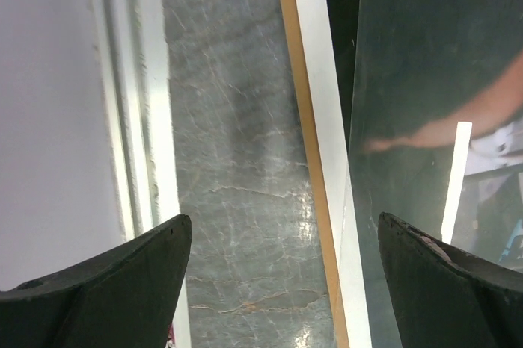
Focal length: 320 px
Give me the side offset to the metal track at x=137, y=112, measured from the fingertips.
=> My estimate is 10.9 cm left.
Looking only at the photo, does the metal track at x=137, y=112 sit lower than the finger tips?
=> No.
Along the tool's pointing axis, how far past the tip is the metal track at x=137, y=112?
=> Around 11.1 cm forward.
